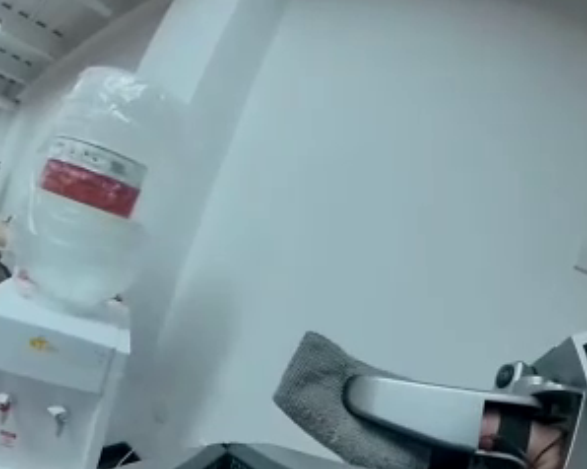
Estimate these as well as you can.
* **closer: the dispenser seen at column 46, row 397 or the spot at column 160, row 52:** the dispenser seen at column 46, row 397
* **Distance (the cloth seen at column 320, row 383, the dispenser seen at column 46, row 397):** 52.5 cm
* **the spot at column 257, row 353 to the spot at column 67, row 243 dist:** 64.0 cm
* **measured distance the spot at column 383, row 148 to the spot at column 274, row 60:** 62.9 cm
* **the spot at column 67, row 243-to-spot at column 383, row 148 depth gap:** 46.1 cm
